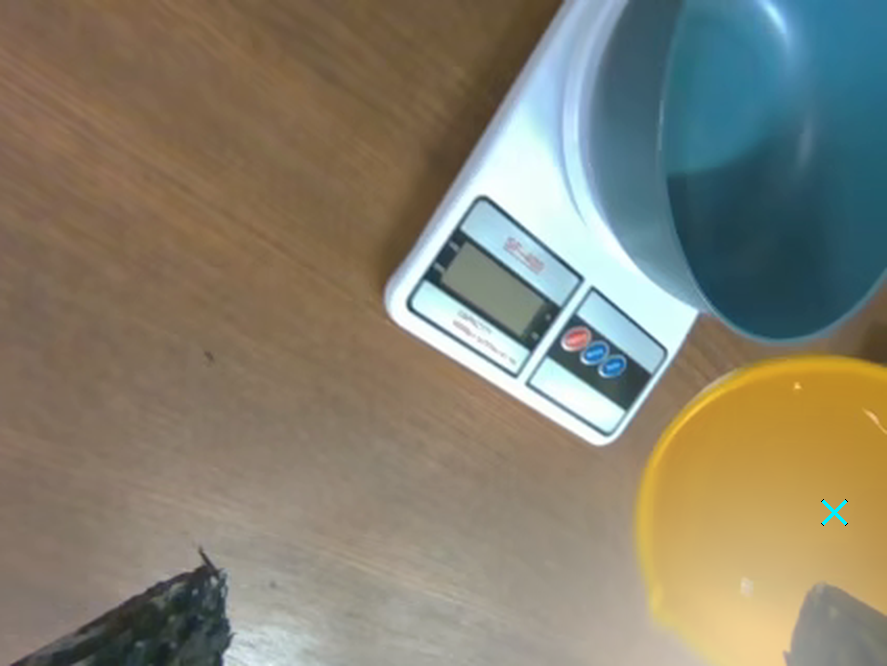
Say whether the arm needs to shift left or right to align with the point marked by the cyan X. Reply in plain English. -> Compared with the jaws, the point marked by the cyan X is off to the right.
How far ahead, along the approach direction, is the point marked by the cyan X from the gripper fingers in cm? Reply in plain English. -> The forward distance from the fingertips along the tool axis to the point marked by the cyan X is 3.8 cm.
